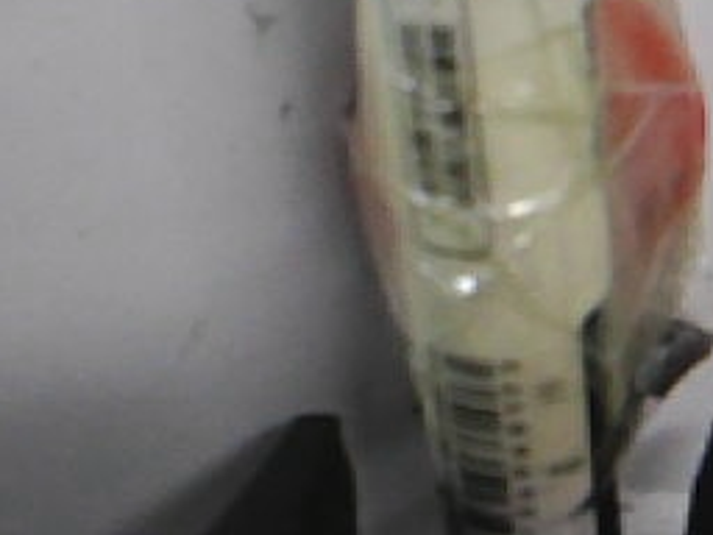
Query: If I'm looking through this camera, how far away is the surface at (176, 358)?
Result: 12.7 centimeters
Query: If I'm looking through this camera, how far away is the surface at (641, 110)?
Result: 10.0 centimeters
Query: If I'm looking through this camera, how far away is the surface at (238, 402)?
Result: 13.0 centimeters
Query: If I'm looking through this camera, how far away is the surface at (104, 508)?
Result: 13.4 centimeters
Query: If I'm looking through this camera, how far away is the surface at (37, 330)?
Result: 12.5 centimeters
Query: If I'm looking through this camera, how far away is the surface at (176, 274)?
Result: 12.3 centimeters
Query: Work out how far the surface at (104, 508) is from the surface at (37, 330).
Result: 2.0 centimeters
